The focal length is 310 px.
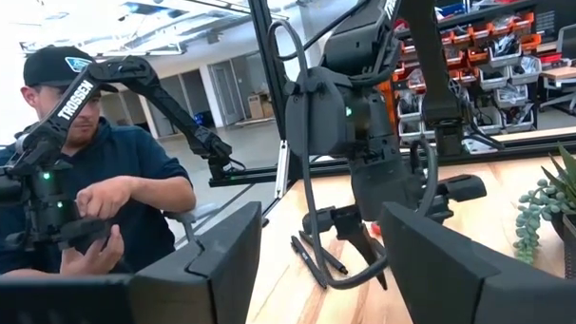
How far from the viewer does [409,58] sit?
221.8 centimetres

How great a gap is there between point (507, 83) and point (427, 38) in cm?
169.2

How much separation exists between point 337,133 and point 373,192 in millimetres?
69

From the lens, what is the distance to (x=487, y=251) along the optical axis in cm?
6.6

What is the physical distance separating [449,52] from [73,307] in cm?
232.2

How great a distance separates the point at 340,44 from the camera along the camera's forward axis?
12.46 inches

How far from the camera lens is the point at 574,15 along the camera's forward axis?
2.98 metres

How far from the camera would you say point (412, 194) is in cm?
27.1

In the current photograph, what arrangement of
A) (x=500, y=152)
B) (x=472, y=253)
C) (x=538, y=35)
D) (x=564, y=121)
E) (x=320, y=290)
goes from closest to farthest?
1. (x=472, y=253)
2. (x=320, y=290)
3. (x=500, y=152)
4. (x=538, y=35)
5. (x=564, y=121)

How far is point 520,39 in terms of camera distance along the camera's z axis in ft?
5.68

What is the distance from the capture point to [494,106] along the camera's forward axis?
1932 millimetres

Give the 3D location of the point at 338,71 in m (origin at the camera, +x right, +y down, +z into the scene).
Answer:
(0.053, -0.094, 0.317)

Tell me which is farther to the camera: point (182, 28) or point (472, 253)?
point (182, 28)

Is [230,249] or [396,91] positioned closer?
[230,249]

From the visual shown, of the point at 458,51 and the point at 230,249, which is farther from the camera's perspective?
the point at 458,51

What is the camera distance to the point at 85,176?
675 mm

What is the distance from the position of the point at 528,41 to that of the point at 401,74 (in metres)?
0.75

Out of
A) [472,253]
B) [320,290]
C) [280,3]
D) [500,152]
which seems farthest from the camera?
[280,3]

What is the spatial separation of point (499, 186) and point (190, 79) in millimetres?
4799

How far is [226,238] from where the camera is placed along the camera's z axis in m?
0.07

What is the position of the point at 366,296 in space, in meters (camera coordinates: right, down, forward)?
(0.089, 0.152, 0.343)

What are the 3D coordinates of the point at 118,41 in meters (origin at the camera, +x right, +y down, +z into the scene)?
(-2.516, -1.793, 4.520)

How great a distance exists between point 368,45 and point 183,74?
16.019 ft
